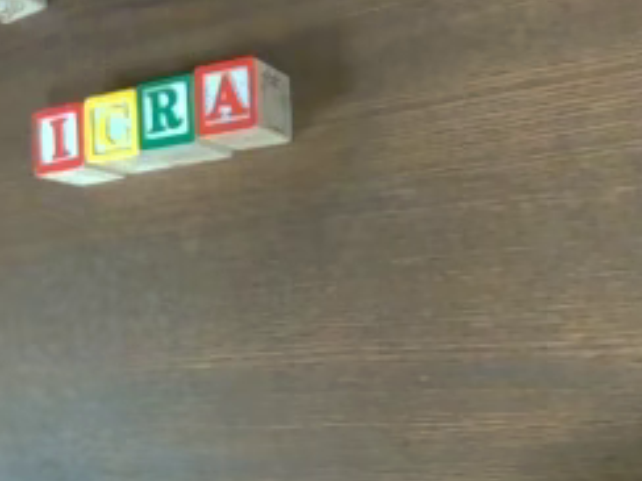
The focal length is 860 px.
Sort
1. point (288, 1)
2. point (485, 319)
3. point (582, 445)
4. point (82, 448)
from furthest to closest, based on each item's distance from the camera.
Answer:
point (82, 448) → point (288, 1) → point (485, 319) → point (582, 445)

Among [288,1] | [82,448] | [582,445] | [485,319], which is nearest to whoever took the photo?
[582,445]

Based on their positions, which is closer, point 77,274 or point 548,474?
point 548,474

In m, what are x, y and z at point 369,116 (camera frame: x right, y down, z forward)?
(0.021, -0.052, 0.370)

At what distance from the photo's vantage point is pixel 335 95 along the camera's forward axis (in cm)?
37.8

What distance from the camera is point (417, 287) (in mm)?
353

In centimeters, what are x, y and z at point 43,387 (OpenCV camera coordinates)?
(-14.1, 7.5, 43.8)

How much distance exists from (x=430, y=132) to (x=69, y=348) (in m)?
0.211

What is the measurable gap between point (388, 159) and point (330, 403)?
108 mm

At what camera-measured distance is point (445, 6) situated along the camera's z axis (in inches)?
14.11

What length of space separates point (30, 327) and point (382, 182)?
0.205m

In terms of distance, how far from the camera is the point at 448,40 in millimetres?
356

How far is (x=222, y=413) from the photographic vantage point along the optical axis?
39.0 centimetres

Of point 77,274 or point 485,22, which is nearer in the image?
point 485,22

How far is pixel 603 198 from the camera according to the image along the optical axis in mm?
323

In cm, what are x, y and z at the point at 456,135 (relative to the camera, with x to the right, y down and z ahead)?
(5.6, -4.3, 35.2)

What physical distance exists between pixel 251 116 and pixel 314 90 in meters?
0.037

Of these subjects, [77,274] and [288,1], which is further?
[77,274]

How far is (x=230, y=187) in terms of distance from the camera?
398mm

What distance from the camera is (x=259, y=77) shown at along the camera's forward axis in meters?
0.364

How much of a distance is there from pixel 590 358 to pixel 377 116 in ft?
0.441

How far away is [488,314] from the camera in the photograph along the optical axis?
338mm

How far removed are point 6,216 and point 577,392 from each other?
0.999ft
